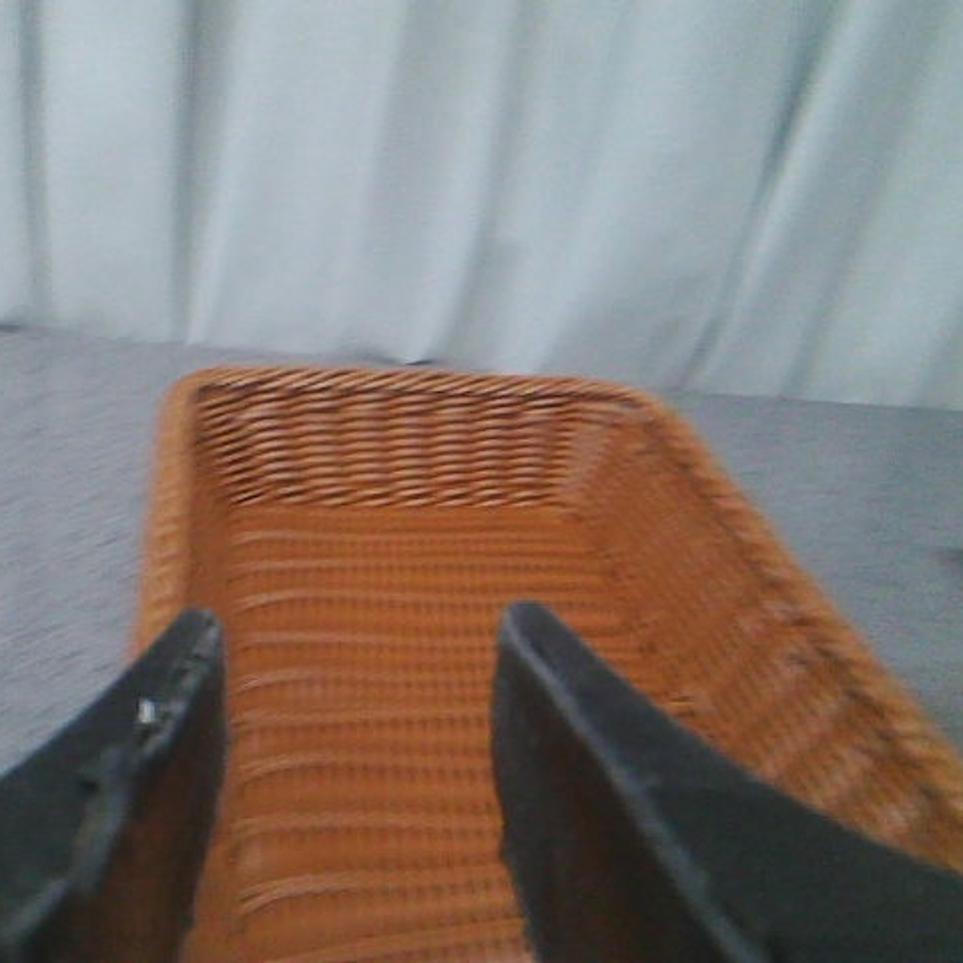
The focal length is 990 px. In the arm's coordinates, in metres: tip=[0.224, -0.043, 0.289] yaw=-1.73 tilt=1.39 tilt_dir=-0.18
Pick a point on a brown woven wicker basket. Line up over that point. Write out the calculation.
Brown woven wicker basket: pixel (418, 663)
Going straight down, the gripper lands: below the image
Error right in the image ≈ 0.057 m
Error up in the image ≈ 0.203 m
Image right, in the arm's axes = (cos(yaw), sin(yaw)) = (cos(-1.73), sin(-1.73)) = (-0.159, -0.987)
Image up, in the arm's axes = (-sin(yaw), cos(yaw)) = (0.987, -0.159)
Move = error right * image right + error up * image up = 0.057 * (-0.159, -0.987) + 0.203 * (0.987, -0.159) = (0.191, -0.089) m
New position = tip + move = (0.224, -0.043) + (0.191, -0.089) = (0.415, -0.132) m
Length of the move = sqrt(0.191^2 + (-0.089)^2) = 0.211 m
Lined up before moving (within 0.02 m)? 0.211 >= 0.02, so no
